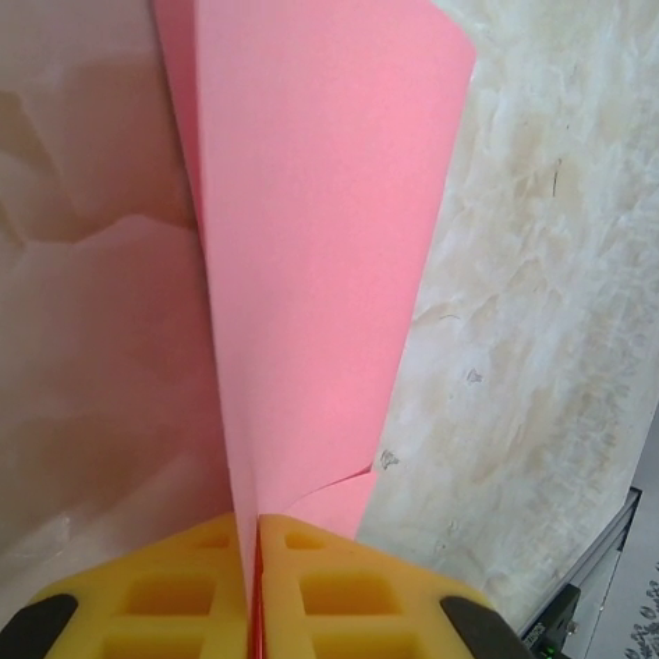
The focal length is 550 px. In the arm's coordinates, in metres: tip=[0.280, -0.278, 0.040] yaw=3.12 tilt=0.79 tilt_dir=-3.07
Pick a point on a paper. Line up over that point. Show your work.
Paper: pixel (318, 121)
Spot straight below the gripper: (169, 475)
Gap right in the image: about 0.039 m
Gap up in the image: about 0.066 m
Image right, in the arm's axes = (cos(yaw), sin(yaw)) = (cos(3.12), sin(3.12)) = (-1.000, 0.022)
Image up, in the arm's axes = (-sin(yaw), cos(yaw)) = (-0.022, -1.000)
Move = gap right * image right + gap up * image up = 0.039 * (-1.000, 0.022) + 0.066 * (-0.022, -1.000) = (-0.040, -0.065) m
Goal = tip + move = (0.280, -0.278) + (-0.040, -0.065) = (0.240, -0.343) m
Length of the move = sqrt((-0.040)^2 + (-0.065)^2) = 0.076 m
Lined up to begin with (within 0.02 m)? 0.076 >= 0.02, so no
